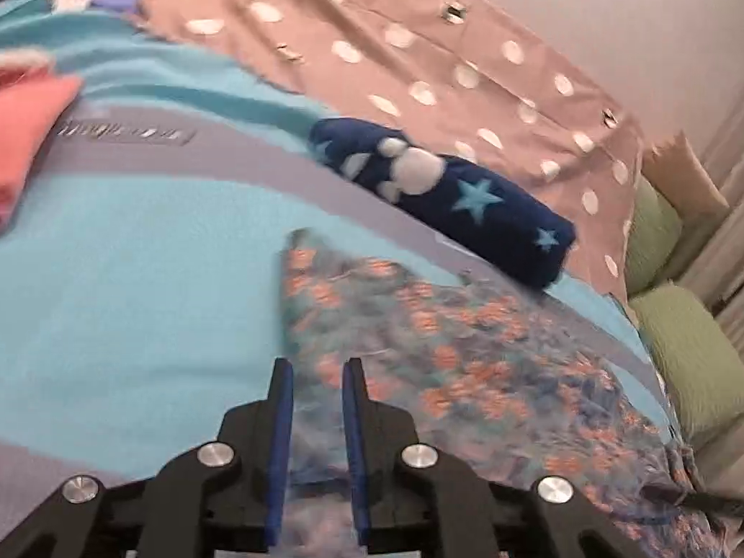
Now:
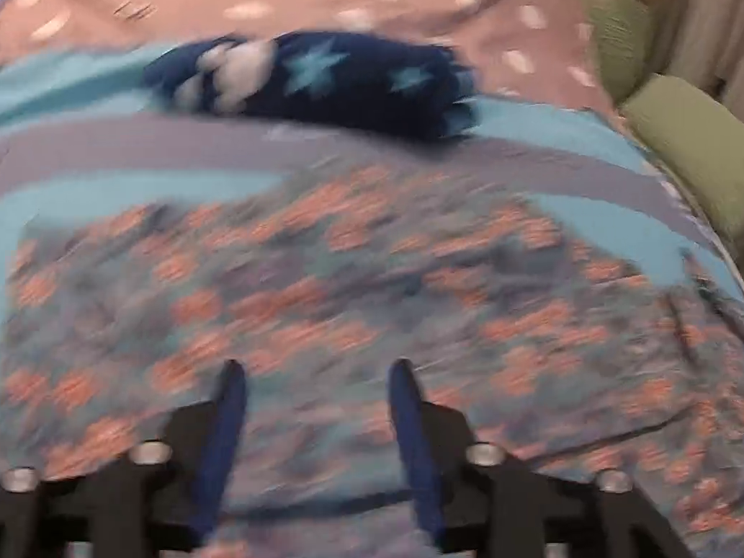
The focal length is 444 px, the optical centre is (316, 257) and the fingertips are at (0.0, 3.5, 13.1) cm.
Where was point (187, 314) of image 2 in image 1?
[441, 360]
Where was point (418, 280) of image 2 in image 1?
[555, 385]
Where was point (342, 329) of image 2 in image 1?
[516, 403]
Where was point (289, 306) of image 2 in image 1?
[492, 376]
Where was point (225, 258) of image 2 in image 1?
[457, 328]
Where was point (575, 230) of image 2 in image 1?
[620, 386]
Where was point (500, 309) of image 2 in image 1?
[585, 421]
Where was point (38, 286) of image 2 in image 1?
[327, 292]
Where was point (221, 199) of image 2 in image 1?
[428, 279]
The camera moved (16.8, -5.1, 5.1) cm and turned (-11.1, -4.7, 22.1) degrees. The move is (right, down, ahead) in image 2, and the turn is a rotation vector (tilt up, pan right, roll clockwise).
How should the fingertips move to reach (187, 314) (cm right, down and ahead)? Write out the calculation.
In image 1: (441, 360)
Lens distortion: small
Corrected for the turn = (441, 360) rotated by (11.1, 4.7, -22.1) degrees = (492, 214)
Shift in x = 492 - 187 = 305 px
Pixels from centre = 492 - 316 = 176 px
Depth = (focal length * move right - pixels from centre * move ahead) / shift = (444 * 16.8 - 176 * 5.1) / 305 = (7459.2 - 897.6) / 305 = 6561.6 / 305 = 21.5 cm
Right of the camera ≈ -6.5 cm
Down from the camera ≈ 2.8 cm
From the fingertips = (right, down, depth) - fingertips = (-6.5, 2.8, 21.5) - (0.0, 3.5, 13.1) = (-6.5, -0.7, 8.4) cm
Between the fingers? no
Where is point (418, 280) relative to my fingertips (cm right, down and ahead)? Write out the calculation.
In image 1: (555, 385)
Lens distortion: too large to triangulate
Depth ≈ 25.1 cm
Right of the camera = (x - centre x) * depth / focal length = (418 - 316) * 25.1 / 444 = 5.8 cm
Down from the camera = (y - centre y) * depth / focal length = (280 - 257) * 25.1 / 444 = 1.3 cm
From the fingertips = (right, down, depth) - fingertips = (5.8, 1.3, 25.1) - (0.0, 3.5, 13.1) = (5.8, -2.2, 12.0) cm
Between the fingers? no
